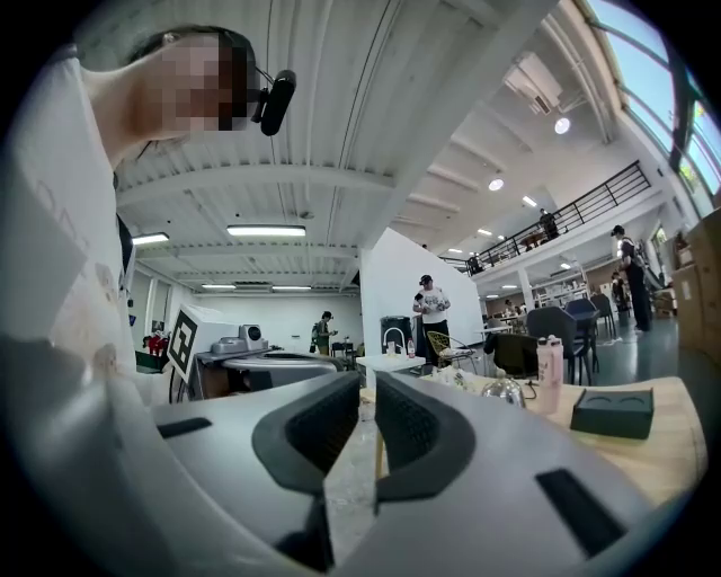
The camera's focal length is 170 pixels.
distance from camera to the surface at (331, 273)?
Somewhere near 4.80m.

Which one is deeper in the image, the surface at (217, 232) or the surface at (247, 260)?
The surface at (247, 260), I'd say.

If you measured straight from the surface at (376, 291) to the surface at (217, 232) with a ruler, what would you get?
They're about 3.19m apart.

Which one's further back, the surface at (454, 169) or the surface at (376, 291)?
The surface at (454, 169) is more distant.

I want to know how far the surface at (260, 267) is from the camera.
Roughly 3.95m from the viewpoint.

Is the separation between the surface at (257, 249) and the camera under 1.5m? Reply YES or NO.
NO

